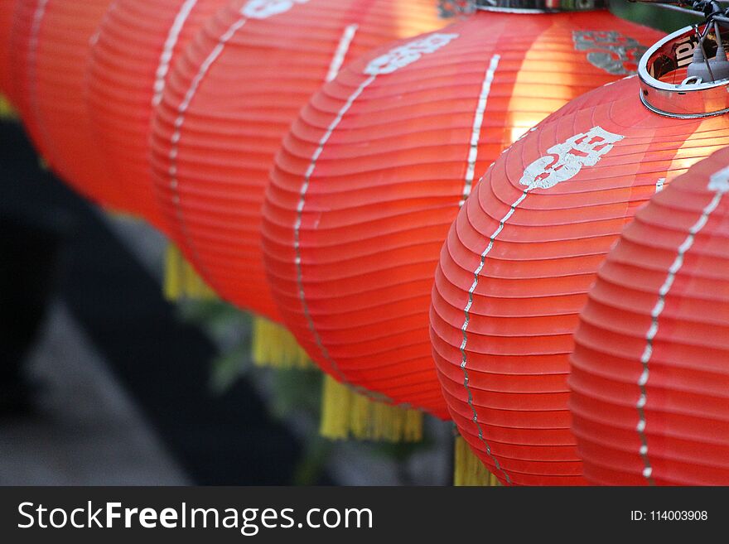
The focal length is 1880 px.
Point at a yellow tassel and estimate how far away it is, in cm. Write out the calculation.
Position in the image: (365, 416)
Edges: (321, 405), (422, 432)
Size in the image = √((422 − 321)² + (432 − 405)²) = 105 px
Physical size ≈ 10.4 cm
Depth = focal length × physical size ÷ size in the image = 1880 × 10.4 ÷ 105 = 186.2 cm
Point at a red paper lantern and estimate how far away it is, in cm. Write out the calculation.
Position in the image: (412, 179)
Edges: (296, 338), (532, 13)
Size in the image = √((532 − 296)² + (338 − 13)²) = 402 px
Physical size ≈ 34.6 cm
Depth = focal length × physical size ÷ size in the image = 1880 × 34.6 ÷ 402 = 161.8 cm
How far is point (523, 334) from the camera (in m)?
1.36
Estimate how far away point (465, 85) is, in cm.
160.5
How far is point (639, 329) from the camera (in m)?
1.25
